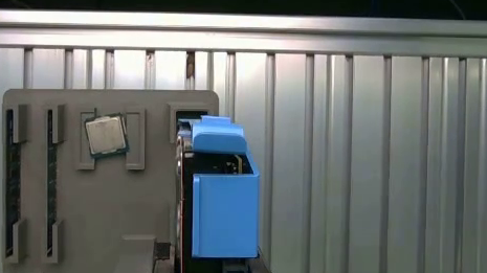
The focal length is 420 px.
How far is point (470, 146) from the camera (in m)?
0.422
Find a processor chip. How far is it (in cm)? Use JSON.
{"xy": [106, 131], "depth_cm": 38.7}
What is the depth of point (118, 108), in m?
0.397
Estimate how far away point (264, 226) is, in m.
0.413
